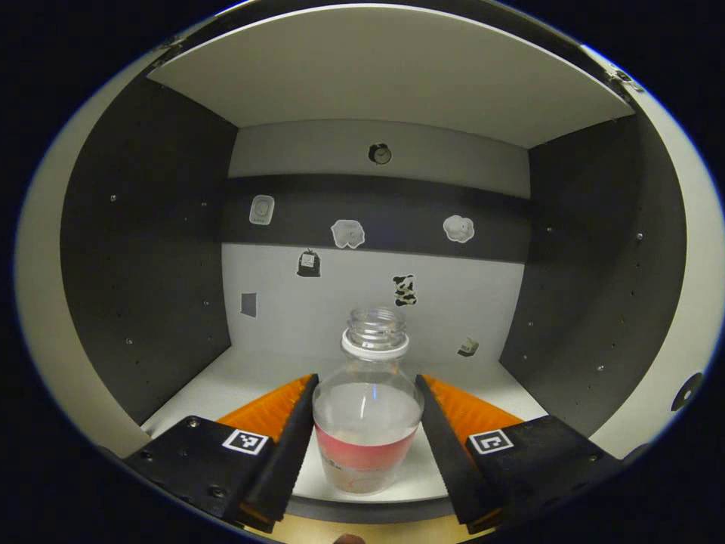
> Depth to pixel <387, 190>, please.
0.305 metres.
> Depth to the bottle located at <368, 412>, please.
0.094 metres.
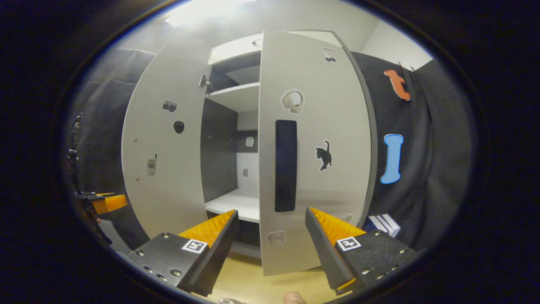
> Depth to the cat sticker located at <323, 155>, please.
0.228 metres.
> Depth to the dark vertical handle located at <285, 165>, please.
0.219 metres.
